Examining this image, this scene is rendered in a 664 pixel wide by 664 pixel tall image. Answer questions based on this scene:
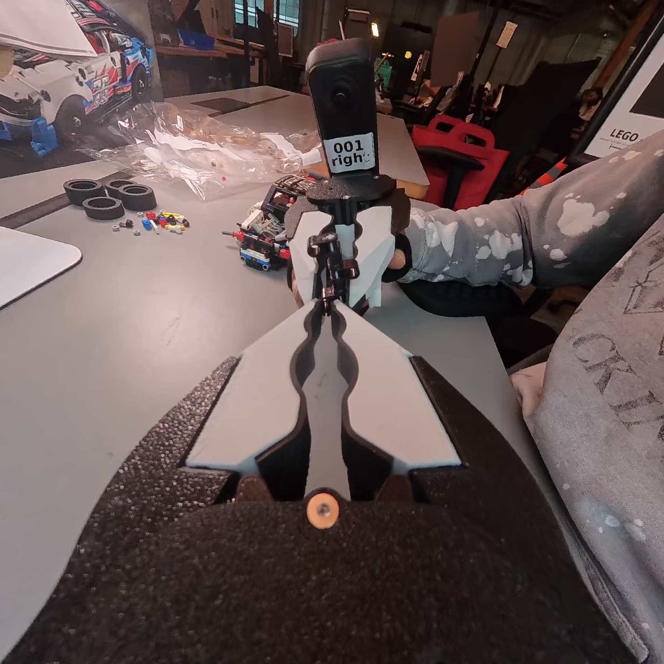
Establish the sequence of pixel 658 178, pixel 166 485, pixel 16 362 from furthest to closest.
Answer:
pixel 658 178
pixel 16 362
pixel 166 485

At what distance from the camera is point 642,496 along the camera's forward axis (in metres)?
0.17

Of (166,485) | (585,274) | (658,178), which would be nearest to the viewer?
(166,485)

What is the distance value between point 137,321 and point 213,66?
427.0 cm

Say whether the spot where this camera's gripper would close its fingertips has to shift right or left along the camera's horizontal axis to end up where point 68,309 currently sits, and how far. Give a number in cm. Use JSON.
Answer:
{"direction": "left", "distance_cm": 24.3}

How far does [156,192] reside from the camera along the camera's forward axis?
45.2cm

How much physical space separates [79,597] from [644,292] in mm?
351

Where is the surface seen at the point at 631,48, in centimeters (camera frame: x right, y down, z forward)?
(419.4, -396.7, 389.9)

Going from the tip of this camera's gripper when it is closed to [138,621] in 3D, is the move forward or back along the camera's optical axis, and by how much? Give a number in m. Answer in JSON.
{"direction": "back", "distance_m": 0.113}

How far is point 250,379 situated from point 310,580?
0.176ft

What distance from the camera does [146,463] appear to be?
0.06 metres

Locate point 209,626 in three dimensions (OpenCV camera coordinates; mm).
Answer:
(-17, 41, 39)

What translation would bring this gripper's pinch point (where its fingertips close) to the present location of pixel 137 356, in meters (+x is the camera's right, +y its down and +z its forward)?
(-0.165, 0.035, 0.083)

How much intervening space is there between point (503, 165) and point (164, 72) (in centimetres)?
318.5

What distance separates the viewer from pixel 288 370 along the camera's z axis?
0.296 ft

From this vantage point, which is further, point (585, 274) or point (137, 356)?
point (585, 274)

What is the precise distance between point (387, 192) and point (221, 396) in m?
0.20

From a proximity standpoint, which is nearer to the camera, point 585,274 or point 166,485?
point 166,485

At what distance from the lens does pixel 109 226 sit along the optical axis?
1.195ft

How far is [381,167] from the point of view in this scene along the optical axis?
2.248 ft

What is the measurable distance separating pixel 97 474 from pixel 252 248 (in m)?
0.26

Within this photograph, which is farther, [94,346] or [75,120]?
[75,120]

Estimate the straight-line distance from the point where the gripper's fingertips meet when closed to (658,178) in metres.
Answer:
0.34

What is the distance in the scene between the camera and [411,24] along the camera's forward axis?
14.088 ft

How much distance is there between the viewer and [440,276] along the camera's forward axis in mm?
368

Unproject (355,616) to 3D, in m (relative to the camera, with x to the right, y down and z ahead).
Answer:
(0.003, 0.041, 0.040)

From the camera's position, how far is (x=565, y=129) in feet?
8.69
